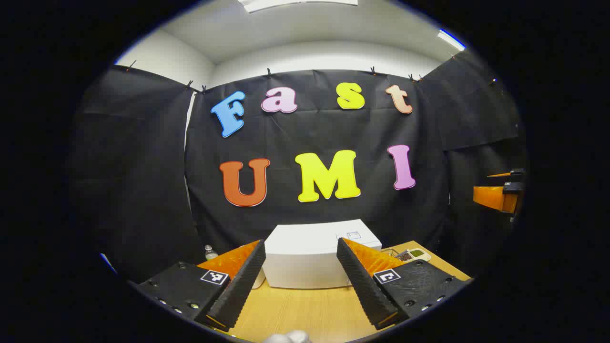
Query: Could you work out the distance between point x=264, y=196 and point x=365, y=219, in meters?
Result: about 0.564 meters
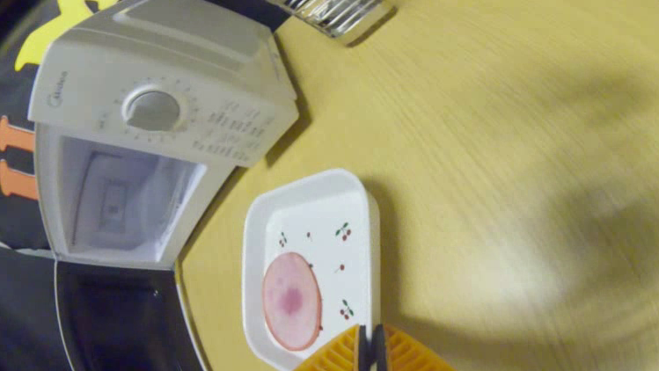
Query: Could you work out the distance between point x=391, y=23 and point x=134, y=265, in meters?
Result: about 0.517 meters
